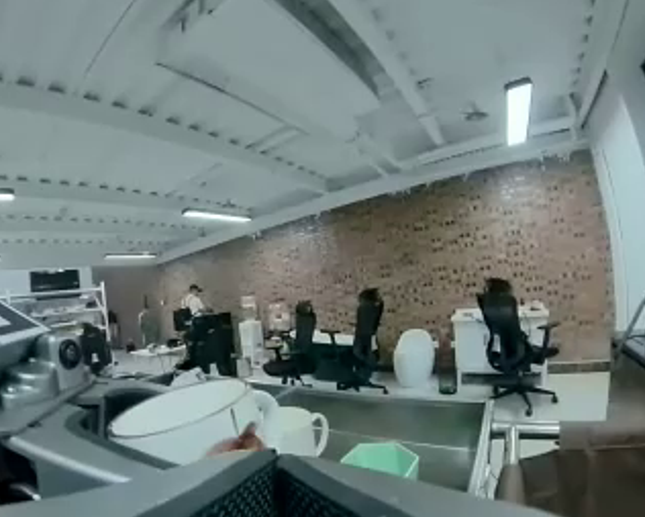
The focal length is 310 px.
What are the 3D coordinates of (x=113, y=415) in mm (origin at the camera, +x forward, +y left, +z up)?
(154, 134, -99)

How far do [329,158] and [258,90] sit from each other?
1.977m

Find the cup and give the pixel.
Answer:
(176, 419)

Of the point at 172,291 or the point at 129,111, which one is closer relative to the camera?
the point at 129,111

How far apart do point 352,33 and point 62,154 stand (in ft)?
9.164

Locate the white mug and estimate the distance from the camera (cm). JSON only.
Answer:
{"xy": [303, 432], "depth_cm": 34.2}

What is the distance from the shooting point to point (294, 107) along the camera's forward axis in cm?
221.0

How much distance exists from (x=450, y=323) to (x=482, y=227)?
48.90 inches

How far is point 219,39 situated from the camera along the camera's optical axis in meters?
1.425

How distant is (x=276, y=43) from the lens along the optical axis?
61.39 inches

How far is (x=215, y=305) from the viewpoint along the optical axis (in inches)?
212.31

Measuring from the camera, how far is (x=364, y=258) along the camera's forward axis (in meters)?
4.339

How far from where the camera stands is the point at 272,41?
1.535 meters

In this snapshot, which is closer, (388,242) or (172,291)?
(388,242)

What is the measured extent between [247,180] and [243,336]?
7.653 feet

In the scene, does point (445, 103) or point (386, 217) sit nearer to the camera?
point (445, 103)

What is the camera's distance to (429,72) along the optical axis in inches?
94.29

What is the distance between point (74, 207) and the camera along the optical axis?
3.520 metres

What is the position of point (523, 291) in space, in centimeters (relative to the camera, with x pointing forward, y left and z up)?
(338.2, -238.7, -32.3)
